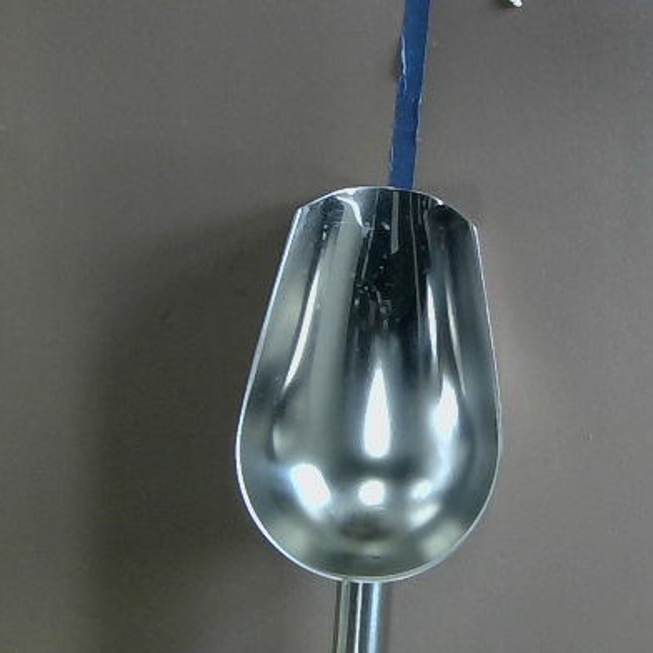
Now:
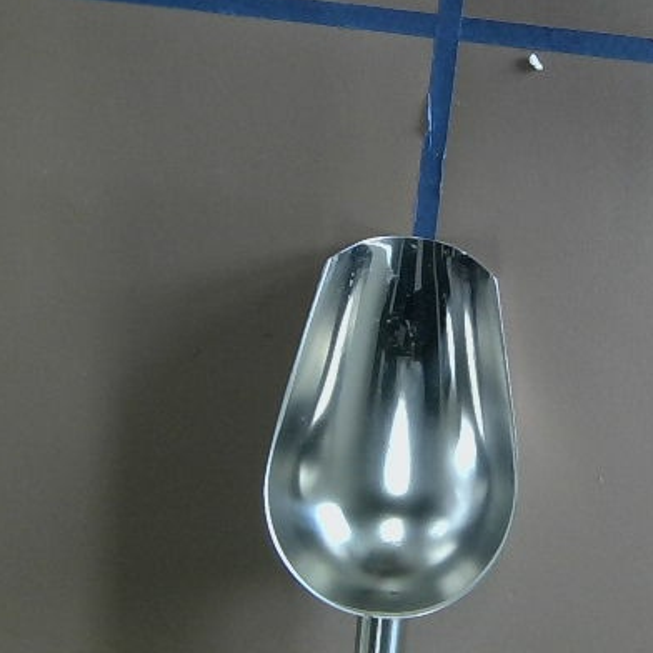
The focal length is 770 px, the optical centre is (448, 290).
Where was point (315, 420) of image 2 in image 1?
[289, 380]
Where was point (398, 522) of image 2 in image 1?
[379, 484]
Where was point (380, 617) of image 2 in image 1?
[361, 581]
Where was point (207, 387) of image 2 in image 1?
[178, 349]
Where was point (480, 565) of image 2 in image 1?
[464, 525]
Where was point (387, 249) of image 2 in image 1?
[360, 200]
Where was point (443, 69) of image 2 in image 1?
[417, 8]
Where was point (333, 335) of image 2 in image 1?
[306, 292]
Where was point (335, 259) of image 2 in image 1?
[305, 211]
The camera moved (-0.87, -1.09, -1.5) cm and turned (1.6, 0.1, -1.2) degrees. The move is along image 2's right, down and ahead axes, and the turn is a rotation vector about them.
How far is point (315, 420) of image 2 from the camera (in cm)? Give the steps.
Same point in image 1: (289, 380)
Lens distortion: small
Without the rotation = (289, 380) rotated by (-1.6, -0.1, 1.2) degrees = (285, 399)
Shift in x = 285 - 315 = -30 px
Pixels from centre = 285 - 448 = -163 px
Depth = (focal length · move right - pixels from centre · move ahead) / shift = (770 · (-0.87) - (-163) · (-1.5)) / (-30) = (-669.9 - 244.5) / (-30) = -914.4 / (-30) = 30.5 cm
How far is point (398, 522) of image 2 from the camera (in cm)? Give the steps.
Same point in image 1: (379, 484)
Lens distortion: small
Without the rotation = (379, 484) rotated by (-1.6, -0.1, 1.2) degrees = (373, 506)
Shift in x = 373 - 398 = -25 px
Pixels from centre = 373 - 448 = -75 px
Depth = (focal length · move right - pixels from centre · move ahead) / shift = (770 · (-0.87) - (-75) · (-1.5)) / (-25) = (-669.9 - 112.5) / (-25) = -782.4 / (-25) = 31.3 cm
